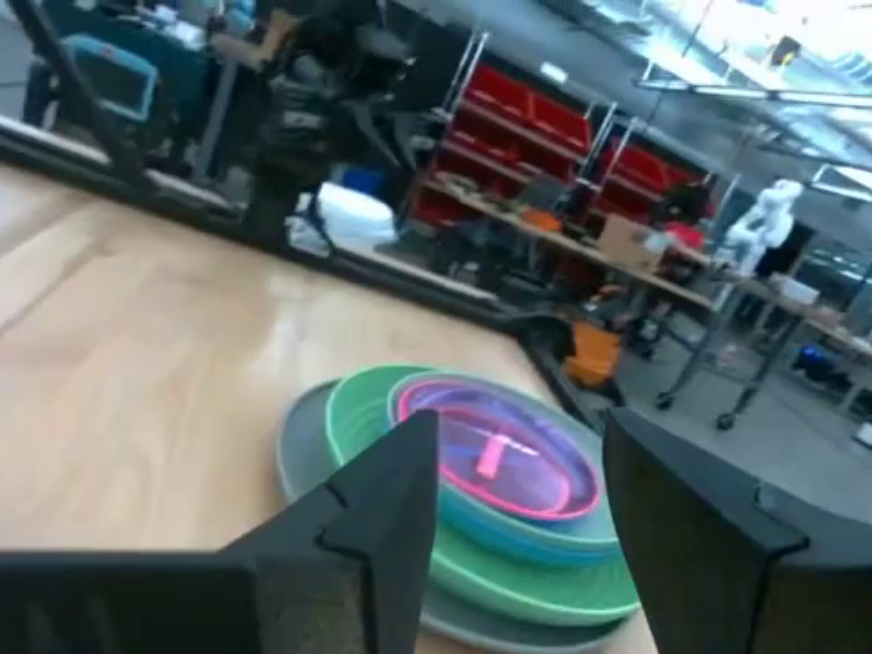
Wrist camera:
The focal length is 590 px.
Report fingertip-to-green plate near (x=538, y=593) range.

about 239 millimeters

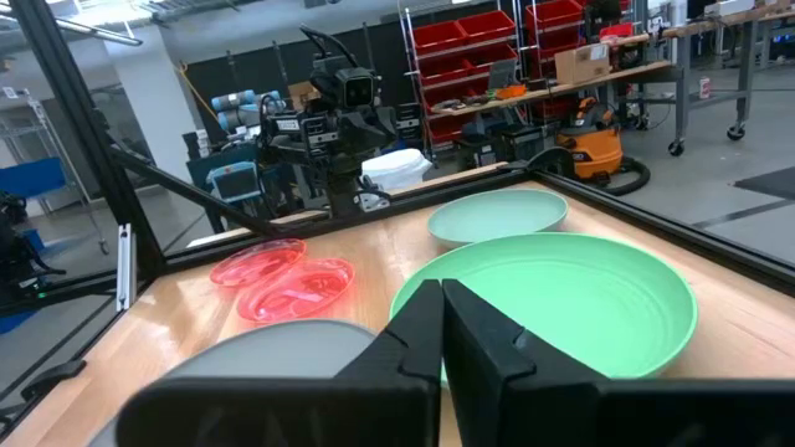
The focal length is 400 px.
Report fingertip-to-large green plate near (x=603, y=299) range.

about 313 millimeters

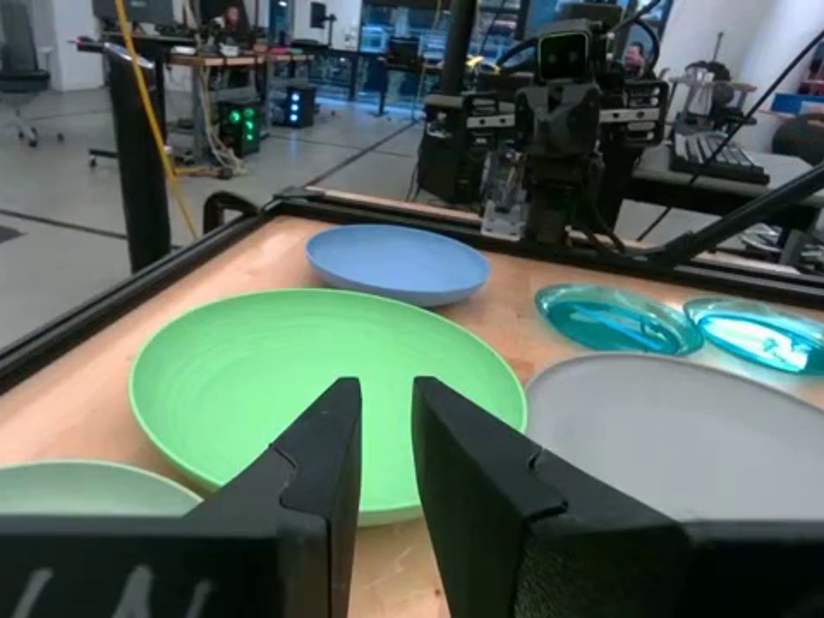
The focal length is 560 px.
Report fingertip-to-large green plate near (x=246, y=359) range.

about 307 millimeters

